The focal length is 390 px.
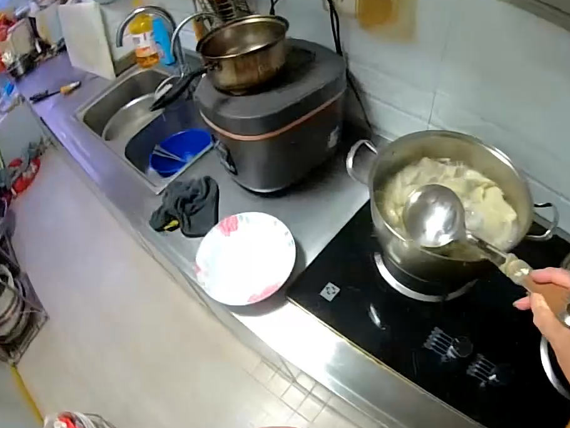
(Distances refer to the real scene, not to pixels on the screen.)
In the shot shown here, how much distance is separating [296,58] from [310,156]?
24.0 centimetres

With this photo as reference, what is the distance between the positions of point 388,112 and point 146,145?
79.5 cm

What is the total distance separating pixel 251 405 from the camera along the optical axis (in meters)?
1.35

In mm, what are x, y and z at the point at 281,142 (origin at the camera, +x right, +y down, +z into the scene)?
(-13, -165, 888)

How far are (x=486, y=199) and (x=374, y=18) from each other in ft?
1.39

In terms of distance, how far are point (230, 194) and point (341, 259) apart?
1.029 ft

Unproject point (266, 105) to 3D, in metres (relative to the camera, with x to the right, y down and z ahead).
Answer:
(-0.042, -0.207, 0.723)

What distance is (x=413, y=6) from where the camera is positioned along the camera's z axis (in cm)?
61.9

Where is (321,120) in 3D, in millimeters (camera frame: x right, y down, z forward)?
(77, -213, 865)

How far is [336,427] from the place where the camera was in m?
1.19

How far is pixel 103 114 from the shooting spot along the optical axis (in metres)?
1.93

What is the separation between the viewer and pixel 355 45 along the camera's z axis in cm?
77.2

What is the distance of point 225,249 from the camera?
76.8cm

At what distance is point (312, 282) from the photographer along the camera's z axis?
771 mm

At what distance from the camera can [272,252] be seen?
0.74 metres

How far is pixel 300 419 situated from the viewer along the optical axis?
1.25m
